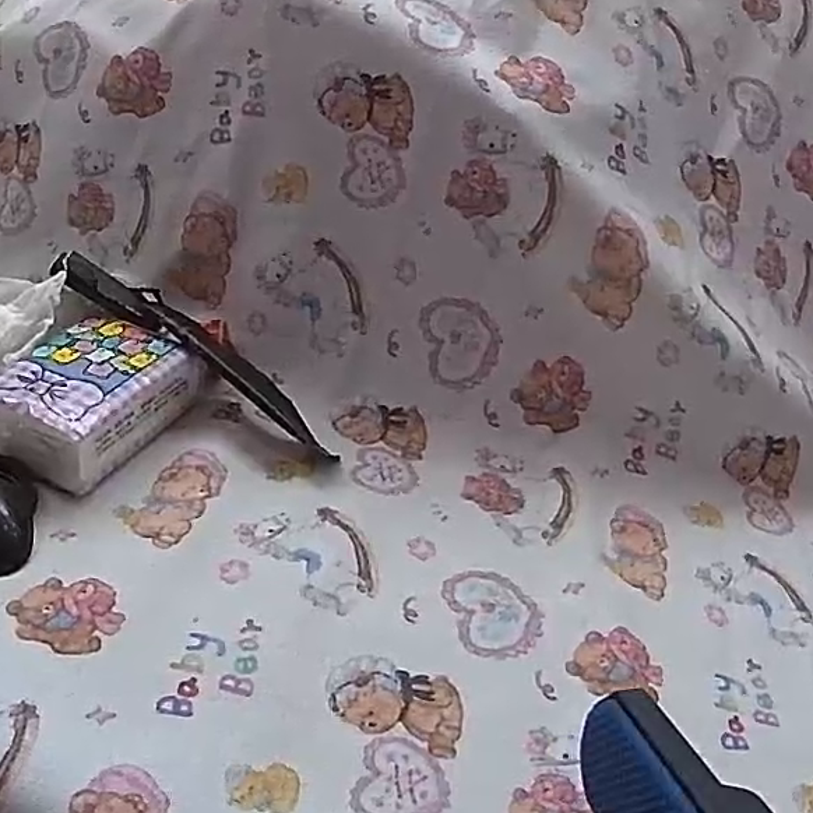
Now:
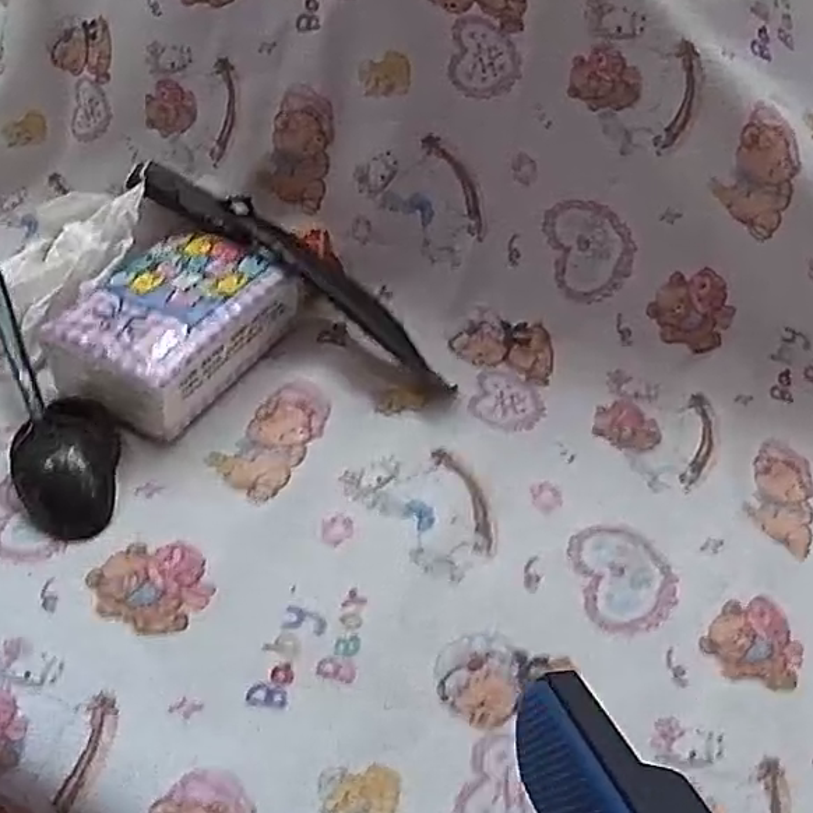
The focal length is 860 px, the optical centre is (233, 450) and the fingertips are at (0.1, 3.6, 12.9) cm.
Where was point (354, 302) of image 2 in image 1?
[250, 381]
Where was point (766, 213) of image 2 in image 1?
[618, 304]
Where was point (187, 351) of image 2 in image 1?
[103, 413]
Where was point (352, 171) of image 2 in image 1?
[252, 269]
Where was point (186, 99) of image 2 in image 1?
[105, 200]
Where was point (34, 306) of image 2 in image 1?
out of view
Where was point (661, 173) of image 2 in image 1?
[525, 273]
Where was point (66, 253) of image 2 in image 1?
out of view
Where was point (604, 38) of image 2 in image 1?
[478, 154]
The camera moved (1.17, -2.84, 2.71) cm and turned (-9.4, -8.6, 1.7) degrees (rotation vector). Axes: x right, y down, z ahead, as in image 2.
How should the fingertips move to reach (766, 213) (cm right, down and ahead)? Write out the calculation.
Same point in image 1: (618, 304)
Lens distortion: too large to triangulate
Estimated depth ≈ 22.8 cm
Right of the camera ≈ 17.0 cm
Down from the camera ≈ -7.6 cm
Offset = (right, down, depth) − fingertips = (17.0, -7.6, 22.8) − (0.1, 3.6, 12.9) = (16.9, -11.2, 9.9) cm
Between the fingers? no
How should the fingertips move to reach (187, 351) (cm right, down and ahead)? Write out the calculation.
Same point in image 1: (103, 413)
Lens distortion: small
Corrected for the turn = (103, 413) rotated by (9.4, 8.6, -1.7) degrees = (229, 272)
Shift in y = 272 − 351 = -79 px
Pixels from centre = 272 − 450 = -178 px
Depth = (focal length × move down − pixels from centre × move ahead) ÷ shift = (860 × (-2.84) − (-178) × 2.71) ÷ (-79) = (-2442.4 − (-482.38)) ÷ (-79) = -1960.02 ÷ (-79) = 24.8 cm
Right of the camera = (x − centre x) × depth ÷ focal length = (187 − 233) × 24.8 ÷ 860 = -1.3 cm
Down from the camera = (y − centre y) × depth ÷ focal length = (351 − 450) × 24.8 ÷ 860 = -2.9 cm
Offset = (right, down, depth) − fingertips = (-1.3, -2.9, 24.8) − (0.1, 3.6, 12.9) = (-1.4, -6.5, 11.9) cm
Between the fingers? no
